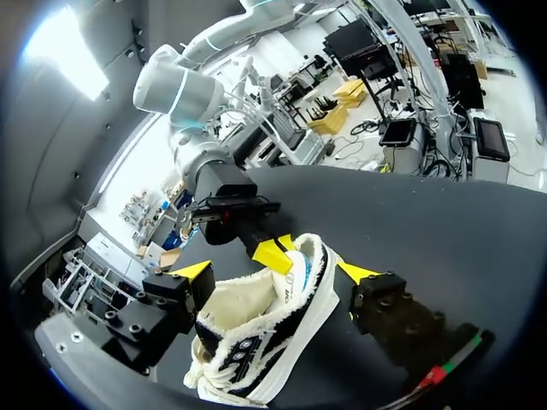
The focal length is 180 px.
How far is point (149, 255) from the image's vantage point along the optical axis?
293.9 cm

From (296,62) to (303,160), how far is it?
204.49 inches

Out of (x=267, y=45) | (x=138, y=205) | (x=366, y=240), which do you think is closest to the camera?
(x=366, y=240)

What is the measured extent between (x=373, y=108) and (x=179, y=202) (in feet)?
14.485

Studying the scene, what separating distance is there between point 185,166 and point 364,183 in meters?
0.271

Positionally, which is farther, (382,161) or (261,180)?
(382,161)

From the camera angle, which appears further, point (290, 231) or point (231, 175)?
point (290, 231)

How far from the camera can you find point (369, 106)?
6.232 ft

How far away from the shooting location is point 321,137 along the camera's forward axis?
2.022 m

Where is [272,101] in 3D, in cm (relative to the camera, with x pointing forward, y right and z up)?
(173.0, -3.2, 106.9)

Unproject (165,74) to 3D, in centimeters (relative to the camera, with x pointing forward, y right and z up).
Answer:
(20.1, -18.0, 20.8)

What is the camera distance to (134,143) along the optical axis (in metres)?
3.401

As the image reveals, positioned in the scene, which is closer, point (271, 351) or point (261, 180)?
point (271, 351)

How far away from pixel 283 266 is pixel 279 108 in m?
1.947

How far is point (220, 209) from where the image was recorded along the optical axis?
20.1 cm

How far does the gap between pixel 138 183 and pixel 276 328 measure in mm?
5083

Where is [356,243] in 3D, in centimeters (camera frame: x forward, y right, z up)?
(18.9, 9.4, -4.8)

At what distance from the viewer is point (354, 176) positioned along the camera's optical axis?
260 mm

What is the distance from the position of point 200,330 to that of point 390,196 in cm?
24.1

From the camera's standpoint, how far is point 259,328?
101 mm

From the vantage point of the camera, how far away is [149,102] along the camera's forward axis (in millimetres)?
212

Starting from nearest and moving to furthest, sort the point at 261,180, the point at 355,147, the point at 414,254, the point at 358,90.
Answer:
the point at 414,254 < the point at 261,180 < the point at 355,147 < the point at 358,90

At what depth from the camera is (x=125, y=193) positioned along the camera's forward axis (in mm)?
3546
